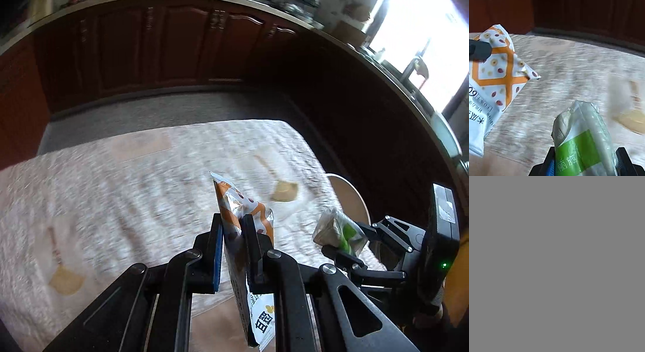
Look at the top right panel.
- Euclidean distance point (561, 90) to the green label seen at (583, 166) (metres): 0.19
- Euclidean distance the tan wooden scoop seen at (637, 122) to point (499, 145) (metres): 0.21
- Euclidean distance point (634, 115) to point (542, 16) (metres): 1.41
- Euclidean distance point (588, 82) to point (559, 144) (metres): 0.20
